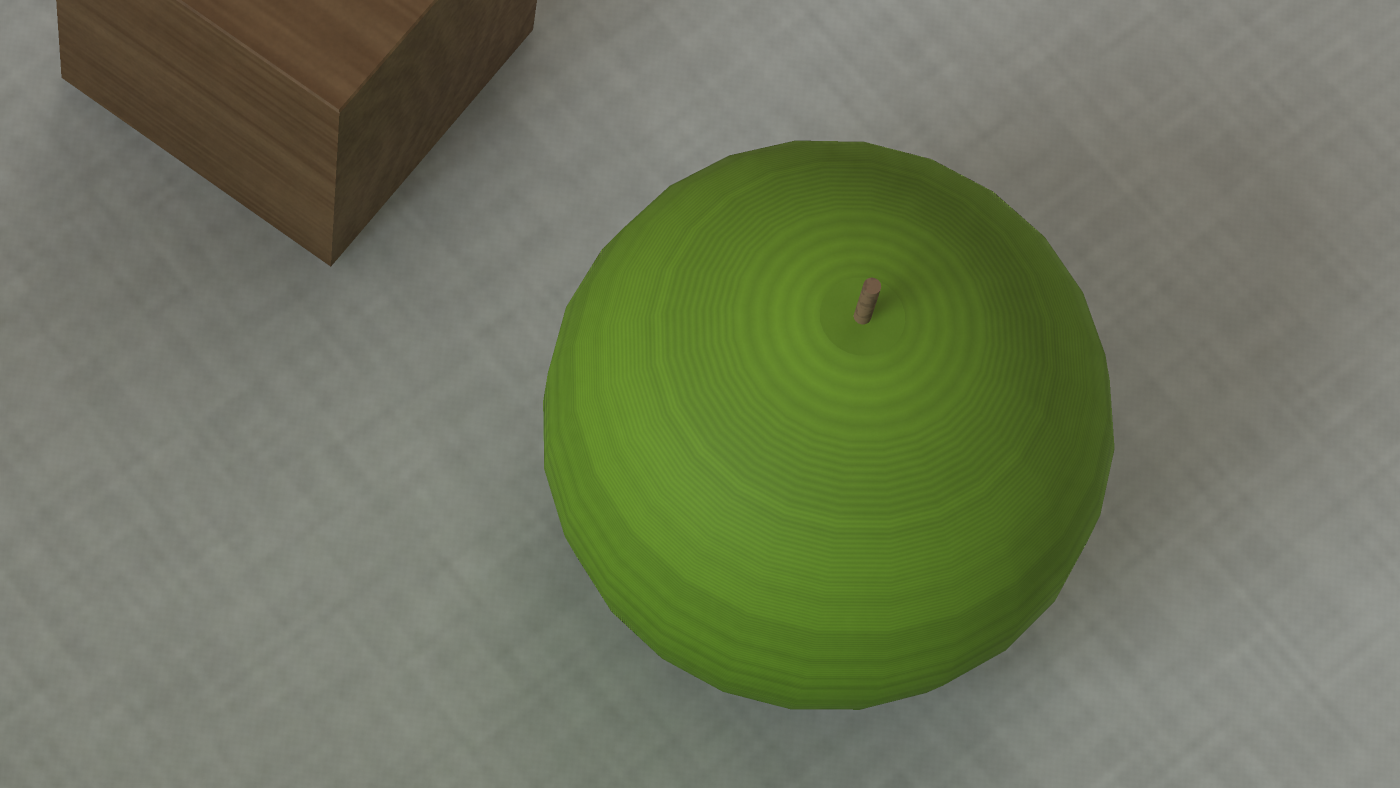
- camera-nearest of the point at (814, 300) and the point at (1052, 228): the point at (814, 300)
- direct distance the point at (219, 60)–the point at (1200, 365): 0.165 meters
- the point at (875, 423) ↔ the point at (400, 617) distance: 0.099 meters
- distance between the point at (814, 300) and the point at (689, 316): 0.018 meters
- the point at (219, 60) distance from viewpoint: 0.667 meters
